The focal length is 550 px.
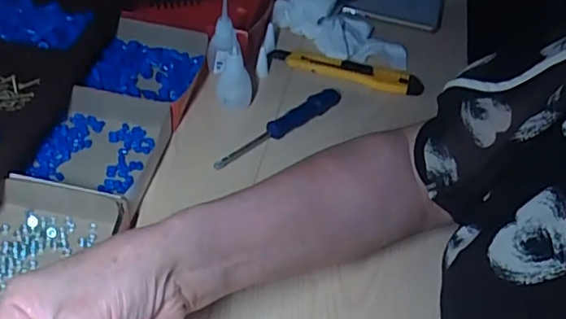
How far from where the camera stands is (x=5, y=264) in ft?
1.379

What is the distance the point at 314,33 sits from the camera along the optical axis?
2.151ft

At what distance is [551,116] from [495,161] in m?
0.055

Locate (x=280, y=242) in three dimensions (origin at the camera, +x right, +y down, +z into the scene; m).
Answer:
(-0.001, 0.053, 0.359)

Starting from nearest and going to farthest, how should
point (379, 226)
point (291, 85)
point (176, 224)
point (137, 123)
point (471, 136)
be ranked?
1. point (176, 224)
2. point (471, 136)
3. point (379, 226)
4. point (137, 123)
5. point (291, 85)

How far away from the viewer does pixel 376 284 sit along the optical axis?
44.1 centimetres

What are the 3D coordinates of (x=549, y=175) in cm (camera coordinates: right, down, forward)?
(14.7, 0.9, 30.6)

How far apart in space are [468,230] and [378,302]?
0.106 metres

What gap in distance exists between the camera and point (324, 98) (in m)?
0.573

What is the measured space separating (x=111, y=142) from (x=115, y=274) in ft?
0.826

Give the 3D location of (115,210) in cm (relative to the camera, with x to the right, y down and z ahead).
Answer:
(-13.1, 4.0, 43.5)

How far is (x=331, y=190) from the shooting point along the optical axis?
381 millimetres

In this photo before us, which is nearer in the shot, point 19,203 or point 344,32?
point 19,203

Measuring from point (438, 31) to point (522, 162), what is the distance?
43.6 cm

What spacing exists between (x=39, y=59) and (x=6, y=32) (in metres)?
0.054

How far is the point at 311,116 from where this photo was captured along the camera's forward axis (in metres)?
0.567

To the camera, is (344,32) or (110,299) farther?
(344,32)

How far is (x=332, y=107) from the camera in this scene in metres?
0.579

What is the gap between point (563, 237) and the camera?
10.87 inches

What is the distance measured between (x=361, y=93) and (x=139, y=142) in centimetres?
24.2

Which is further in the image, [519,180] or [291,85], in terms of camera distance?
[291,85]

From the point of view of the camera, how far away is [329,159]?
402 mm

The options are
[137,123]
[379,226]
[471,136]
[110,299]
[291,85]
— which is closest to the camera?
[110,299]
